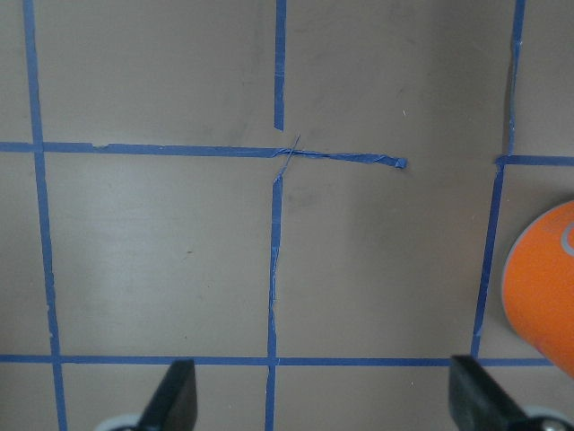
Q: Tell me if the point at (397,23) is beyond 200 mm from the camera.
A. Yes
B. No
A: A. Yes
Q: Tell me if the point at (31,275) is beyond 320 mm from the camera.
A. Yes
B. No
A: A. Yes
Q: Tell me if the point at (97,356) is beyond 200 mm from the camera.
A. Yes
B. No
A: A. Yes
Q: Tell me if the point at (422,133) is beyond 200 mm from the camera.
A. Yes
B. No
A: A. Yes
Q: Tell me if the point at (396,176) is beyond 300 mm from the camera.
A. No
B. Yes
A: B. Yes
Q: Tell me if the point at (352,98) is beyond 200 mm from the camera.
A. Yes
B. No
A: A. Yes
